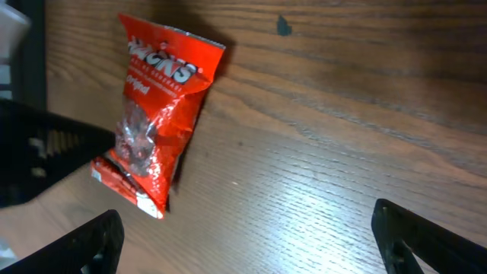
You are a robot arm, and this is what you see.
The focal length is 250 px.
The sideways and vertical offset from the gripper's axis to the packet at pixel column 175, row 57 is 5.5 cm left and 4.6 cm up.
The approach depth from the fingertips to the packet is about 13.9 cm.
